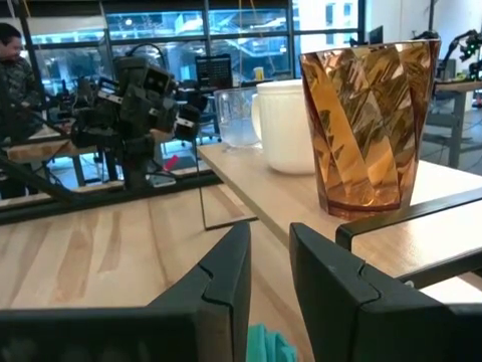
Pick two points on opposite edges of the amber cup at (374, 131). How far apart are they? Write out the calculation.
Actual span ≈ 7.0 cm
Endpoints: (311, 138), (423, 126)
Span in pixels = √((423 − 311)² + (138 − 126)²) = 113 px
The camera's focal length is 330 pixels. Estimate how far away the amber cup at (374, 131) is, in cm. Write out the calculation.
Depth = focal length × actual span / span in pixels = 330 × 7.0 / 113 = 20.4 cm
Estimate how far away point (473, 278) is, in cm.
38.8
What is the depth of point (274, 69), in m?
4.991
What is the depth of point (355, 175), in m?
0.216
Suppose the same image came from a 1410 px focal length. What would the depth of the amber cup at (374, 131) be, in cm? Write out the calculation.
Depth = focal length × actual span / span in pixels = 1410 × 7.0 / 113 = 87.3 cm
